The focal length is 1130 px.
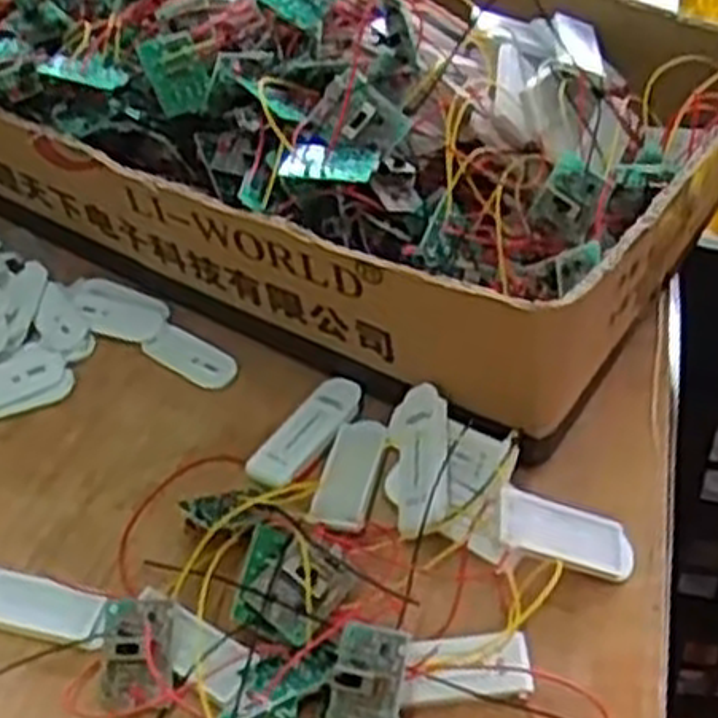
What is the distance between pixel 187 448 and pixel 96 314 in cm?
8.9

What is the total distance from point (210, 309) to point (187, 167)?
0.065 metres

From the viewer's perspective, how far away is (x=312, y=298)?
0.442 meters

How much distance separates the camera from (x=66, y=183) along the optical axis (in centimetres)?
49.4

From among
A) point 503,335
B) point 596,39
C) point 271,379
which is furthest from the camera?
point 596,39

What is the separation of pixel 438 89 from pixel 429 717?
0.253 meters

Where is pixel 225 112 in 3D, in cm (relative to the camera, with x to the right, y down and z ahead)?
(-5.8, -10.6, 48.0)

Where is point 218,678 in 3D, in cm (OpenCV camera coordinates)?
(-4.7, 10.5, 38.2)

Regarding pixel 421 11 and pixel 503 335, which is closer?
pixel 503 335

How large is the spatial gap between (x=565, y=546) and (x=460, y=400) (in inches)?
2.71

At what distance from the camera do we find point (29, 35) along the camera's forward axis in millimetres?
531

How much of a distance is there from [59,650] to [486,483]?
16.1 cm

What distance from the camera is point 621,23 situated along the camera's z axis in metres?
0.534

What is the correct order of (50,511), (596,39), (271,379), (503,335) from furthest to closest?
(596,39) > (271,379) > (50,511) > (503,335)

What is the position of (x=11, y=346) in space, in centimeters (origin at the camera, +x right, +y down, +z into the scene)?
(-15.3, -0.6, 49.7)

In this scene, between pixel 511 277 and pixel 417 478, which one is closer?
pixel 417 478

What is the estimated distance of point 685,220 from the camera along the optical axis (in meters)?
0.484

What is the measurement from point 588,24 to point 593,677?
307mm

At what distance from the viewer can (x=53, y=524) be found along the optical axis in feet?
1.427

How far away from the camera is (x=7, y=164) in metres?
0.517

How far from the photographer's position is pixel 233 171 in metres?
0.473

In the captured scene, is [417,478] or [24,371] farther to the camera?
[24,371]

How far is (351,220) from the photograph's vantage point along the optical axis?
0.445 meters
